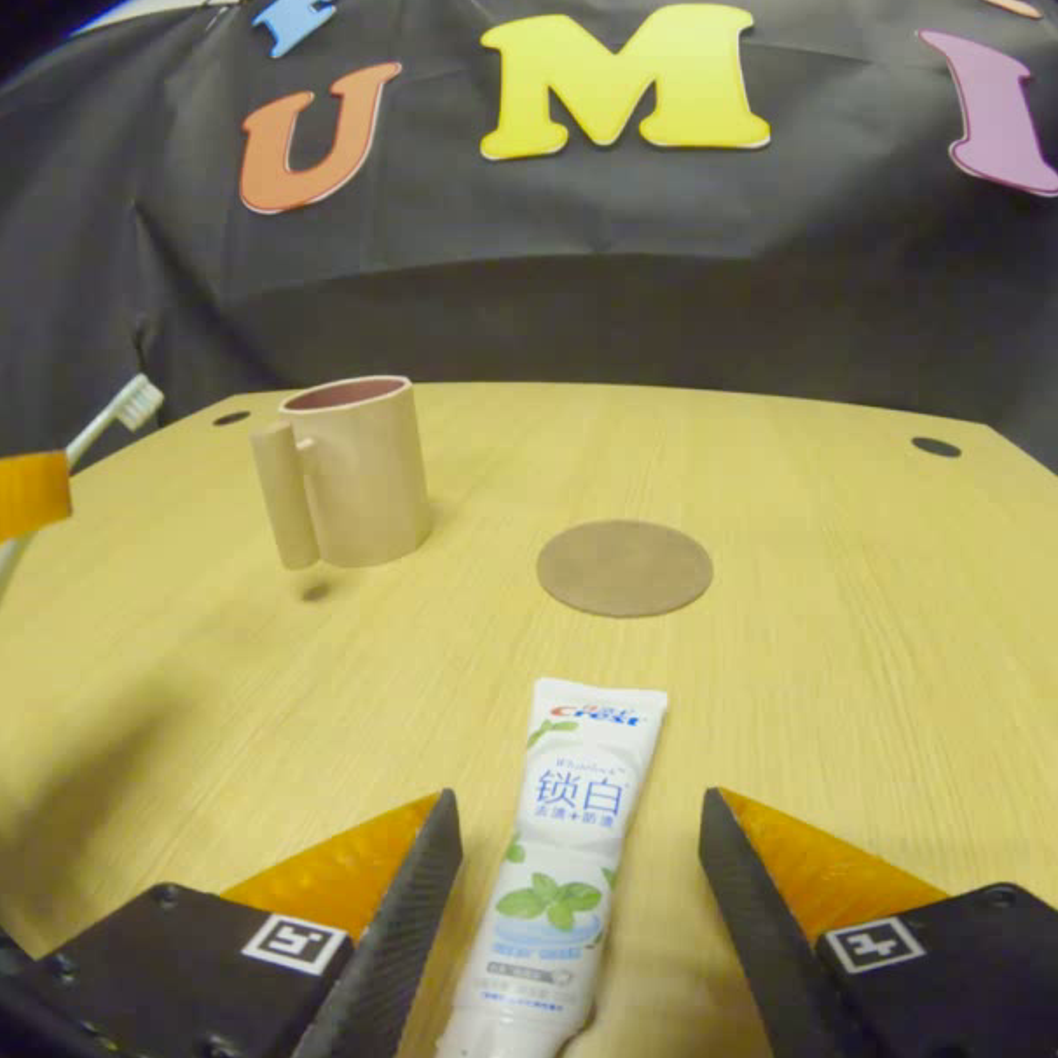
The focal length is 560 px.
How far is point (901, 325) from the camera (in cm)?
51.1
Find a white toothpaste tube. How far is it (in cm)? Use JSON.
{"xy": [594, 725], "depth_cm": 19.0}
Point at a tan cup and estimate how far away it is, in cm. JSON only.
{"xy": [339, 451], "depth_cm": 26.4}
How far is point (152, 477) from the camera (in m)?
0.46
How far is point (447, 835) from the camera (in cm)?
13.0
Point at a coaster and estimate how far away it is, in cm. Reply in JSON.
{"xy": [625, 568], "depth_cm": 30.4}
